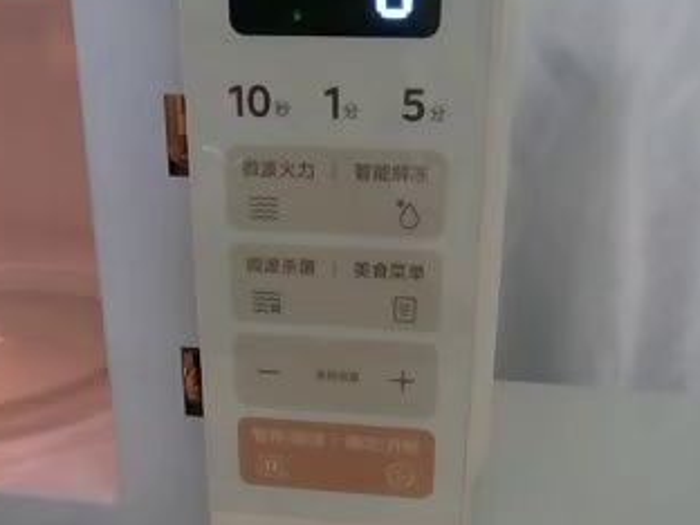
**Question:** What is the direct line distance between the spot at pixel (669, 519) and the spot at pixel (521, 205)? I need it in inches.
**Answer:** 10.2 in

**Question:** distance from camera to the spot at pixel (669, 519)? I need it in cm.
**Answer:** 38.2 cm

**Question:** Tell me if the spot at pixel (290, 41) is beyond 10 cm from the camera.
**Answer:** yes

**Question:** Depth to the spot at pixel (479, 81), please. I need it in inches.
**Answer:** 8.9 in

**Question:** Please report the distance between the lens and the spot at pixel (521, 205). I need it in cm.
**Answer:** 59.2 cm

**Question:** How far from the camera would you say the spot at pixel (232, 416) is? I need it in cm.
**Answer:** 26.0 cm

